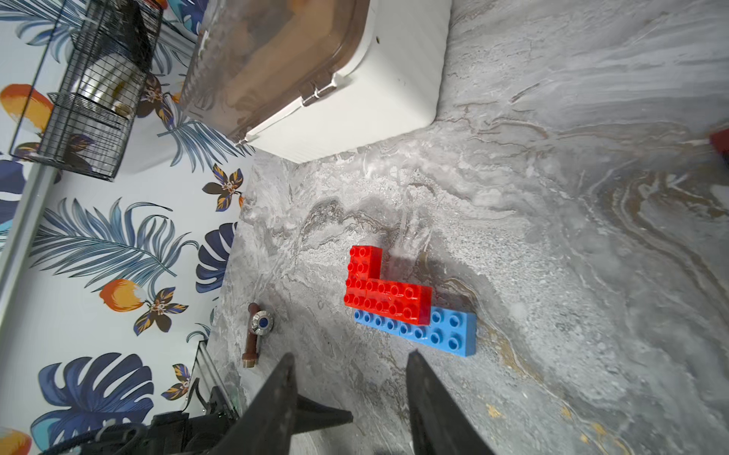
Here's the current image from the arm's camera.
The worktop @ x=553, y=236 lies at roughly 0.19m from the camera.
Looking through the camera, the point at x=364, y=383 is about 0.29m away.
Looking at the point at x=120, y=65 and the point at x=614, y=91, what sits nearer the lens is the point at x=614, y=91.
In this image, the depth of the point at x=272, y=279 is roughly 0.51m.
